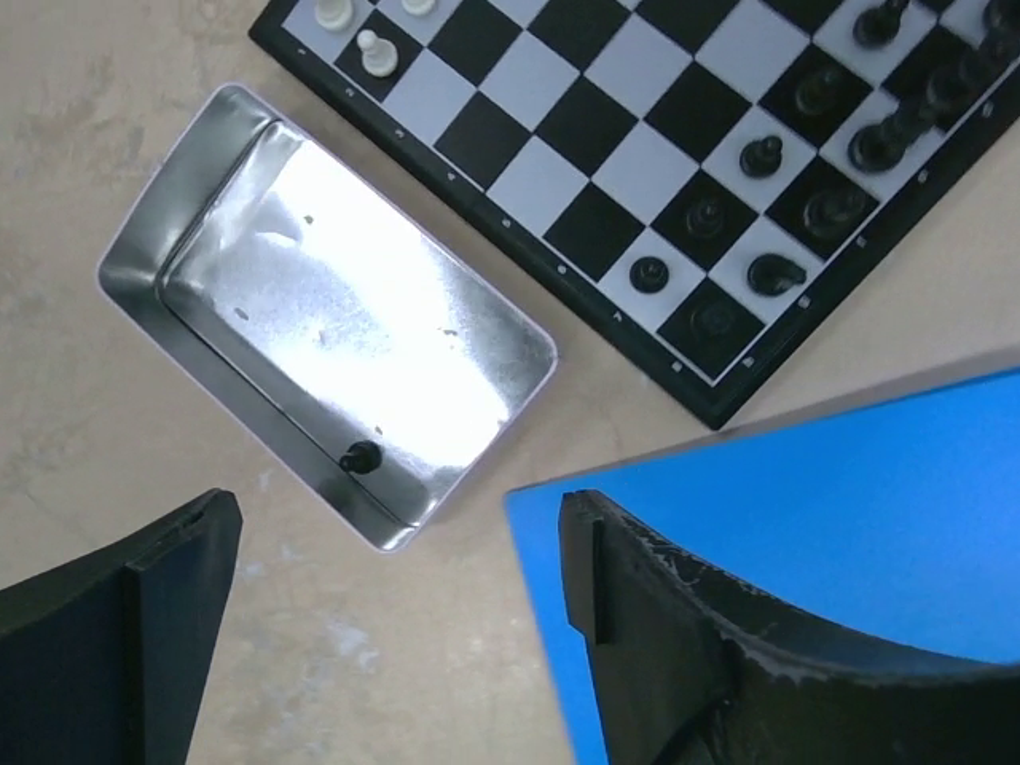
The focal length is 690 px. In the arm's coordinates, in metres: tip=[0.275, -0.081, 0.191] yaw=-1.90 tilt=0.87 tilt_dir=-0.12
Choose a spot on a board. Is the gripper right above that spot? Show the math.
Board: at (571, 112)
Going straight down, the gripper lands at: (513, 449)
Error right in the image ≈ 0.027 m
Error up in the image ≈ 0.146 m
Image right, in the arm's axes = (cos(yaw), sin(yaw)) = (cos(-1.90), sin(-1.90)) = (-0.323, -0.946)
Image up, in the arm's axes = (-sin(yaw), cos(yaw)) = (0.946, -0.323)
Move = error right * image right + error up * image up = 0.027 * (-0.323, -0.946) + 0.146 * (0.946, -0.323) = (0.129, -0.073) m
New position = tip + move = (0.275, -0.081) + (0.129, -0.073) = (0.404, -0.154) m
Distance to move = sqrt(0.129^2 + (-0.073)^2) = 0.148 m
Lined up (within 0.02 m)? 0.148 >= 0.02, so no
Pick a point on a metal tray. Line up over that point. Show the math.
Metal tray: at (351, 341)
Going straight down, the gripper lands at: (513, 449)
Error right in the image ≈ -0.078 m
Error up in the image ≈ 0.050 m
Image right, in the arm's axes = (cos(yaw), sin(yaw)) = (cos(-1.90), sin(-1.90)) = (-0.323, -0.946)
Image up, in the arm's axes = (-sin(yaw), cos(yaw)) = (0.946, -0.323)
Move = error right * image right + error up * image up = -0.078 * (-0.323, -0.946) + 0.050 * (0.946, -0.323) = (0.072, 0.058) m
New position = tip + move = (0.275, -0.081) + (0.072, 0.058) = (0.347, -0.023) m
Distance to move = sqrt(0.072^2 + 0.058^2) = 0.092 m
Lined up to begin with (within 0.02 m)? 0.092 >= 0.02, so no
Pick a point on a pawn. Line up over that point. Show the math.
Pawn: at (380, 51)
Going straight down, the gripper lands at: (513, 449)
Error right in the image ≈ -0.056 m
Error up in the image ≈ 0.177 m
Image right, in the arm's axes = (cos(yaw), sin(yaw)) = (cos(-1.90), sin(-1.90)) = (-0.323, -0.946)
Image up, in the arm's axes = (-sin(yaw), cos(yaw)) = (0.946, -0.323)
Move = error right * image right + error up * image up = -0.056 * (-0.323, -0.946) + 0.177 * (0.946, -0.323) = (0.186, -0.004) m
New position = tip + move = (0.275, -0.081) + (0.186, -0.004) = (0.461, -0.085) m
Distance to move = sqrt(0.186^2 + (-0.004)^2) = 0.186 m
Lined up to begin with (within 0.02 m)? 0.186 >= 0.02, so no
